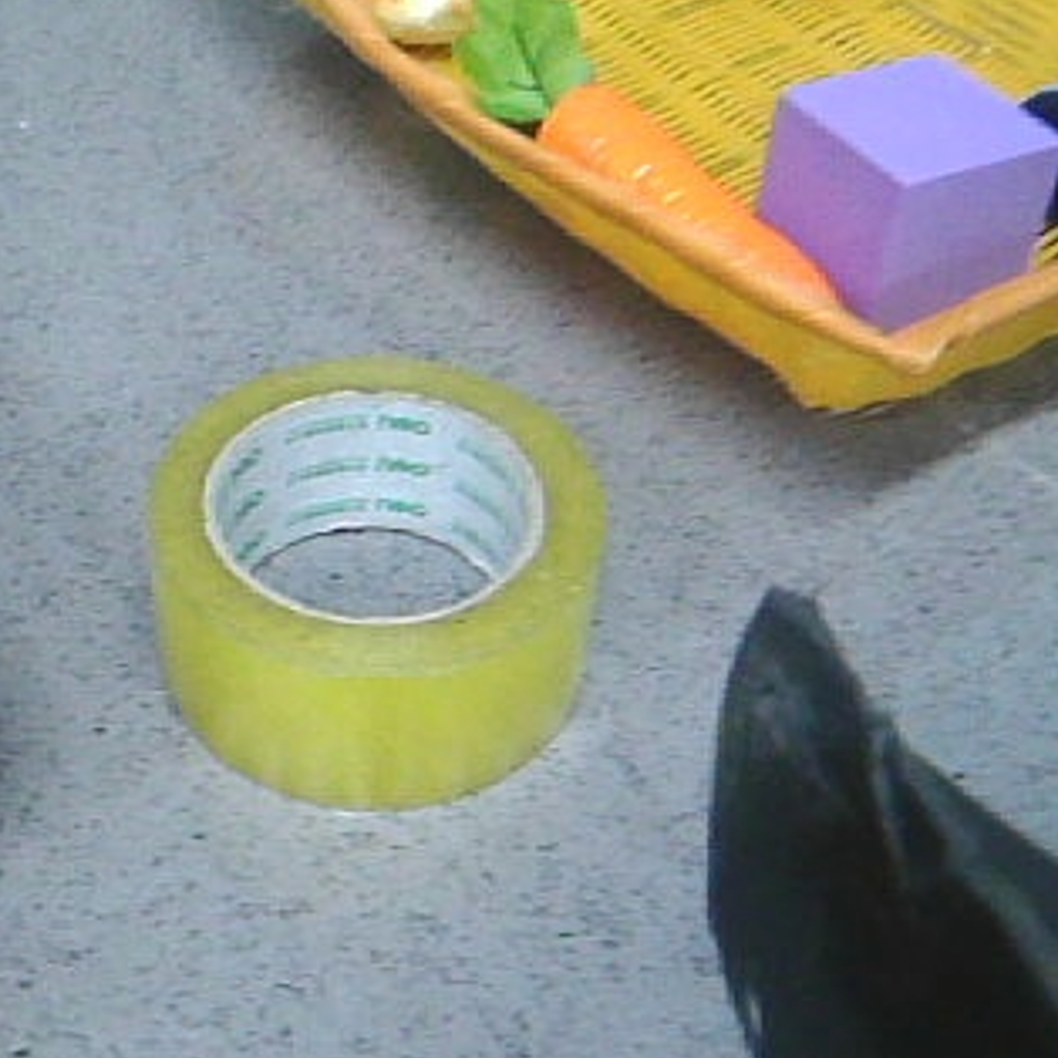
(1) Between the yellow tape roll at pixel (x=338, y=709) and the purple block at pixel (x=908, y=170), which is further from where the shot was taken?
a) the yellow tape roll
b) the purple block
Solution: b)
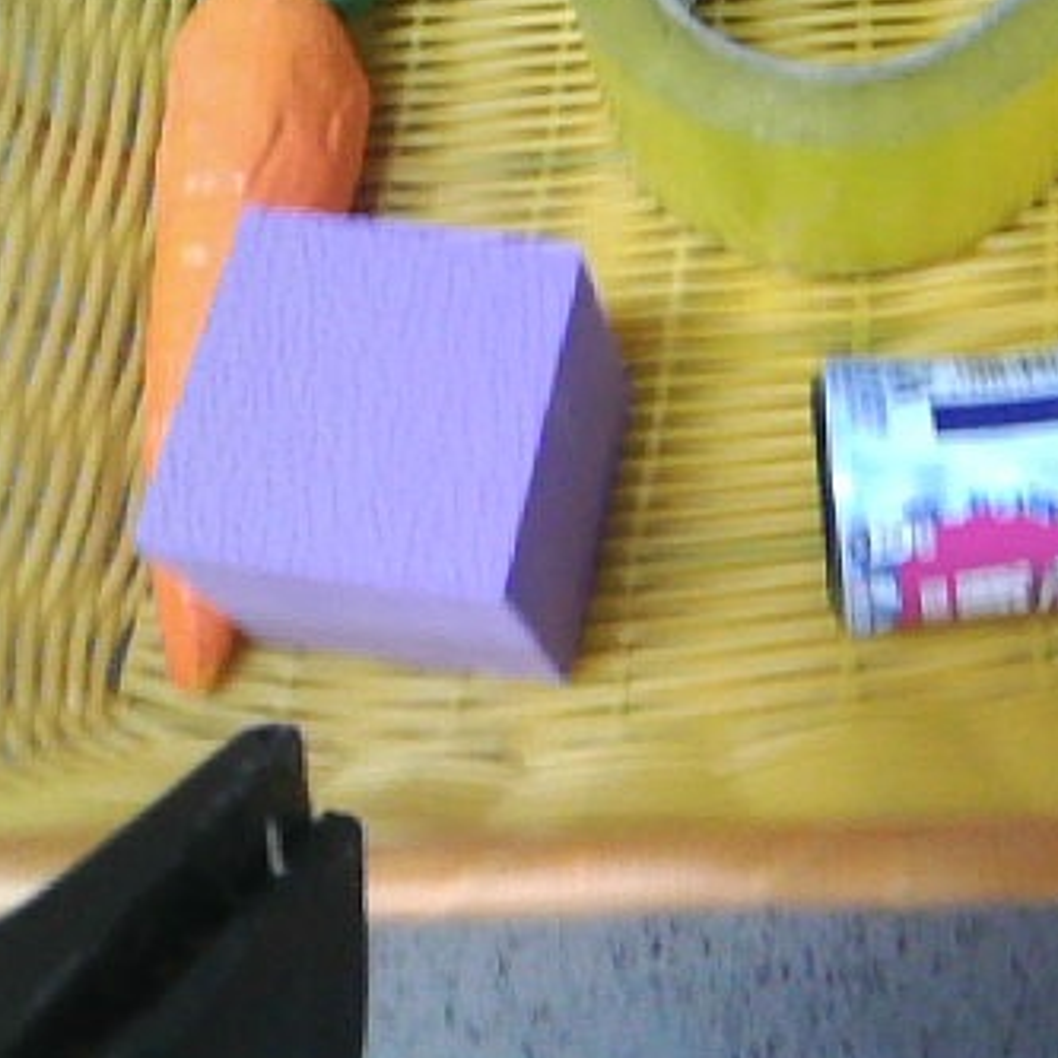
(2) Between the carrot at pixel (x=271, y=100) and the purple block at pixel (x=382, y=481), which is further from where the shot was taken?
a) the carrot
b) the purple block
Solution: a)
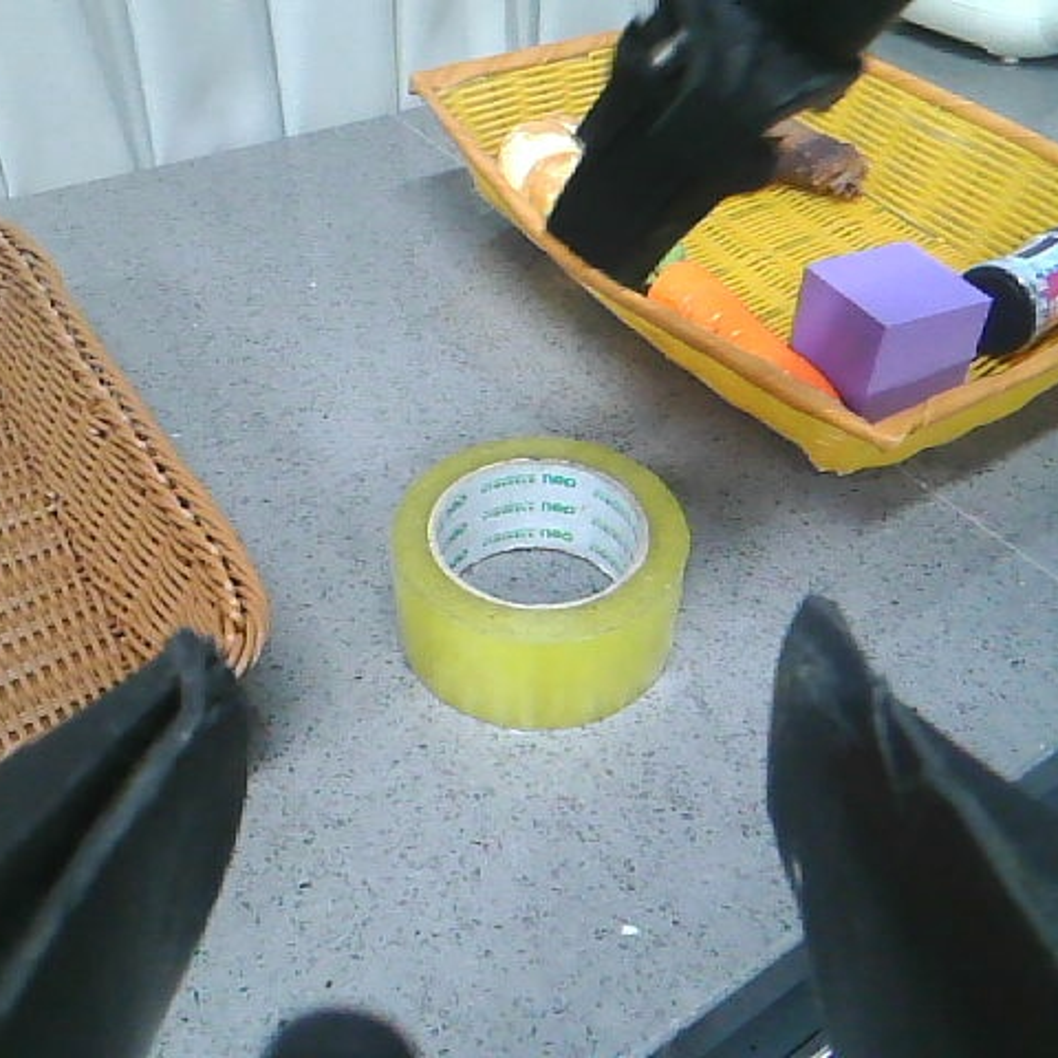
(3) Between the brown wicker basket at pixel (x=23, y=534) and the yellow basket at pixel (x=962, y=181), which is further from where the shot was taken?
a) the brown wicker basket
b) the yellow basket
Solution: b)
